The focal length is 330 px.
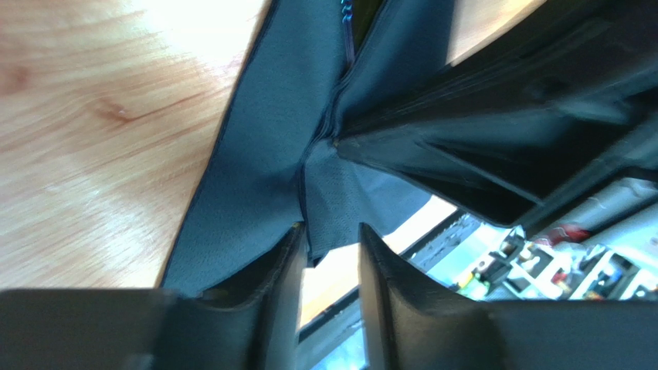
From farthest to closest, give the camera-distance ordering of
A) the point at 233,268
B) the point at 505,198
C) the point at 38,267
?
the point at 233,268
the point at 505,198
the point at 38,267

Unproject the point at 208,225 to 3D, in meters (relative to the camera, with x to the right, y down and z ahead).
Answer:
(-0.049, 0.015, 0.130)

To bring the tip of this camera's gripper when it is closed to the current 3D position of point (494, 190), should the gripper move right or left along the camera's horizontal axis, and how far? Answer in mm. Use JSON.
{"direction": "right", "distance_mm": 66}

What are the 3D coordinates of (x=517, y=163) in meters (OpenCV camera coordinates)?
(0.065, -0.009, 0.118)

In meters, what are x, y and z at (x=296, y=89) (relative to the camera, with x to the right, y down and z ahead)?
(-0.013, -0.035, 0.116)

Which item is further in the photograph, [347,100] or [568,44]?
[347,100]

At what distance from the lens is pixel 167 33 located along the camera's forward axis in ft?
0.260

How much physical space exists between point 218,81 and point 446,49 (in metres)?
0.109

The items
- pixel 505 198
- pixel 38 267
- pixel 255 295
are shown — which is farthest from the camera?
pixel 505 198

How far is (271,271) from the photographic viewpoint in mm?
89

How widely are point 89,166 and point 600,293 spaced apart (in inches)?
193.20

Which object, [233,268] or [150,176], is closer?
[150,176]

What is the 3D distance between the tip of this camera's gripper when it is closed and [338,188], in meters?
0.023

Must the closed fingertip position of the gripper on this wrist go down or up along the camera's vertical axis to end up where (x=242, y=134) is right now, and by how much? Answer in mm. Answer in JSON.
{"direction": "up", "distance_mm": 37}

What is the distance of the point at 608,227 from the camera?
0.359 feet

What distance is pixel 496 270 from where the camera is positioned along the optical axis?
3921 mm

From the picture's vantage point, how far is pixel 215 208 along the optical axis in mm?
127

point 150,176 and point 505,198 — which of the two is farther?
point 505,198

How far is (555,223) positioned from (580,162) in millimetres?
26

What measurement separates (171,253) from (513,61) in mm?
137

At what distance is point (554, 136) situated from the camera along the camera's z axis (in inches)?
4.23

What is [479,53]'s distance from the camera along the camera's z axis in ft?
0.371

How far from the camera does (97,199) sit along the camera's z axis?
0.311ft

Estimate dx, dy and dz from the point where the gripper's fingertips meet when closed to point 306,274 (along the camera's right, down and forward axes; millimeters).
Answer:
(-18, 41, 81)

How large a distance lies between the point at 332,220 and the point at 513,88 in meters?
0.100

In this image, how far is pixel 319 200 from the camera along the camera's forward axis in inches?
6.22
